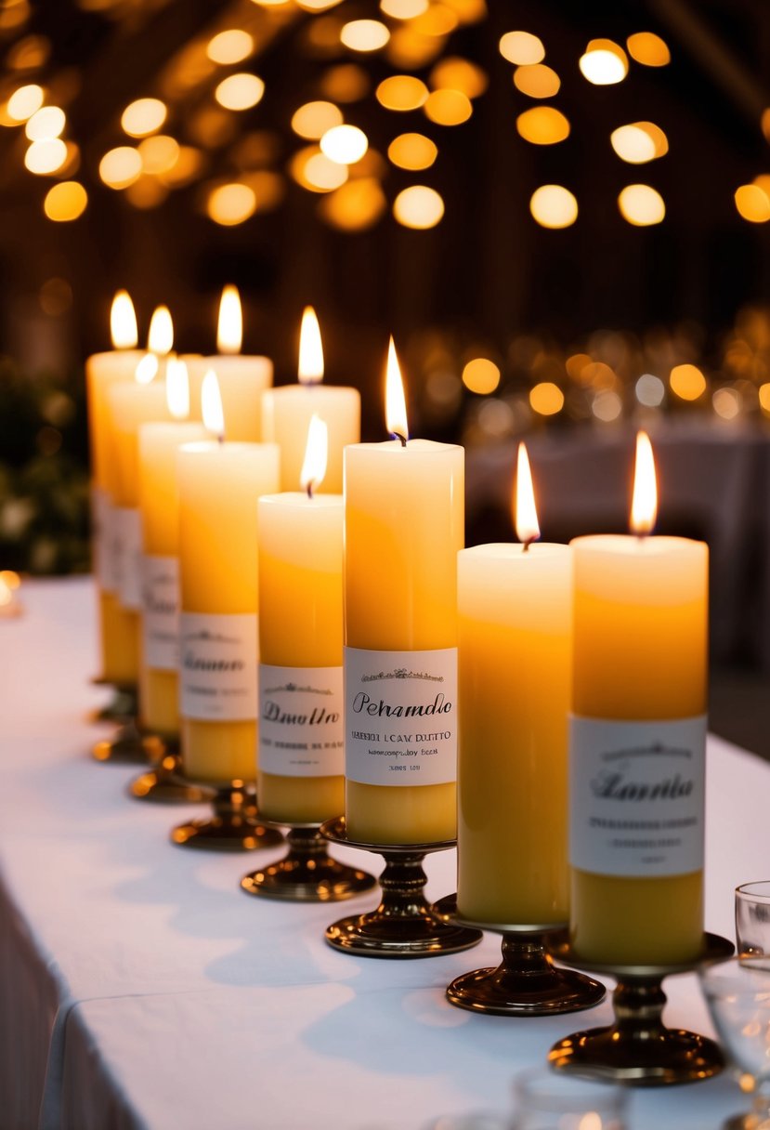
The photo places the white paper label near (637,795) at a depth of 106.4 cm.
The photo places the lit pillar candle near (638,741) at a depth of 106.3 cm.
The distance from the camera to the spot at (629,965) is 106.6 cm.
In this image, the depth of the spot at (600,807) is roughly 106.9 cm.
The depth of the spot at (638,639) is 105.8 cm.
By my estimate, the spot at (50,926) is 132.3 cm from the camera.
